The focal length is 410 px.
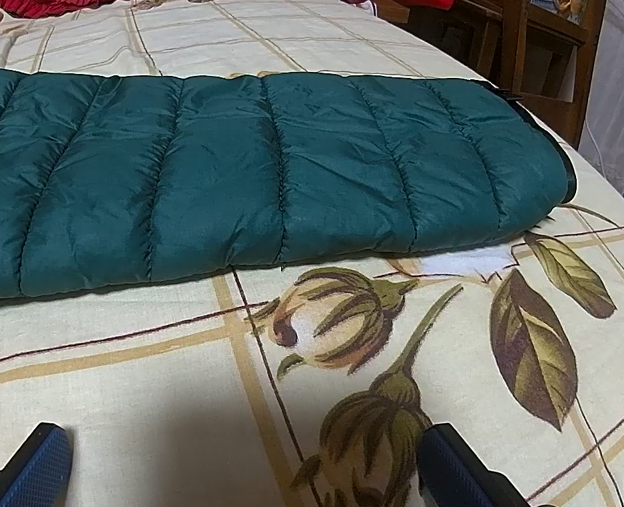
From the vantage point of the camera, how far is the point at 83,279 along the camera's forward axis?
0.132 m

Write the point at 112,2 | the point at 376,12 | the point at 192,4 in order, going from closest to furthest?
1. the point at 192,4
2. the point at 112,2
3. the point at 376,12

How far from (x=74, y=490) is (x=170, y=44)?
14.72 inches

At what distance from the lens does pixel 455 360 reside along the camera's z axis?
5.56 inches

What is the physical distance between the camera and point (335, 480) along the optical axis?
10.5cm

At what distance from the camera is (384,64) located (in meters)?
0.349

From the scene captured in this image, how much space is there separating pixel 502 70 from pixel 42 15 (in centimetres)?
99.2

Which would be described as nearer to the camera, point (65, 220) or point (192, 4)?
point (65, 220)

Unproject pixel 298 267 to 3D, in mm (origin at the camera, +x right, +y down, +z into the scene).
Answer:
(-5, 5, 161)

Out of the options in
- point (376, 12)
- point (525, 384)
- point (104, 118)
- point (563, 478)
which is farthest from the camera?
point (376, 12)

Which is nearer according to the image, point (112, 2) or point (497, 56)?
point (112, 2)

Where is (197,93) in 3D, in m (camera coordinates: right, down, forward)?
(-0.059, -0.089, 0.209)

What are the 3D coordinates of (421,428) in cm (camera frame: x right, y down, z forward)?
(3.7, 5.4, 12.1)

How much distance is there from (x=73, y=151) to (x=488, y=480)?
19.6cm

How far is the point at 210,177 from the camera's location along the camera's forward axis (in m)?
0.157

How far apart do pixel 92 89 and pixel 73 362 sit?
0.164m

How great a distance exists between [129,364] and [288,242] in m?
0.072

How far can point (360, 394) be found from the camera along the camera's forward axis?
12.7cm

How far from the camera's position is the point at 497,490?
7.4cm

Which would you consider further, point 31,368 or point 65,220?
point 65,220

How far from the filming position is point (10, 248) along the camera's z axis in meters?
0.123

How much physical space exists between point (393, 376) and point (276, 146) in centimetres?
10.6

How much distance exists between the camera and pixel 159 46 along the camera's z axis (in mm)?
334
